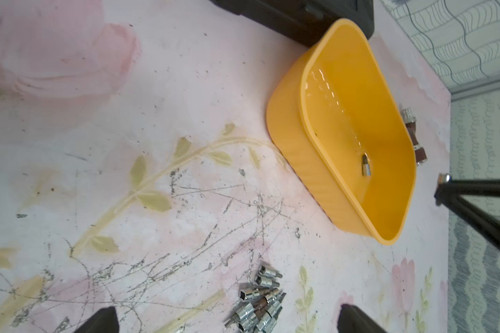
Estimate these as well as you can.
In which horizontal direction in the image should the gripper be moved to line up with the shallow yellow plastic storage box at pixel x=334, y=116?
right
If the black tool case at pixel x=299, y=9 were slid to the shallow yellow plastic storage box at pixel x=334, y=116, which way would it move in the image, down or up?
down
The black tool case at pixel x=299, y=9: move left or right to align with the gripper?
left
